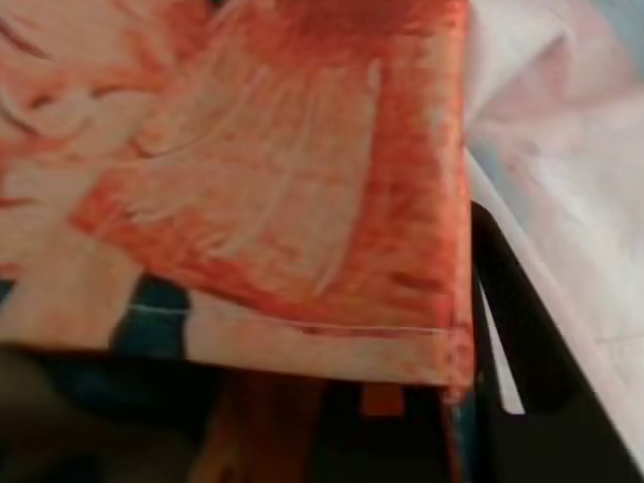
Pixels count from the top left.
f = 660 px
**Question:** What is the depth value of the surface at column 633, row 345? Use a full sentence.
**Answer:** In camera coordinates, the surface at column 633, row 345 has a depth of 18.8 centimeters.

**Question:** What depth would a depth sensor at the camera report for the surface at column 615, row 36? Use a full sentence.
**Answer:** The picture puts the surface at column 615, row 36 at a depth of 20.2 centimeters.

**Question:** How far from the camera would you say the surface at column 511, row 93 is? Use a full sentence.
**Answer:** The distance between the lens and the surface at column 511, row 93 is 18.0 centimeters.

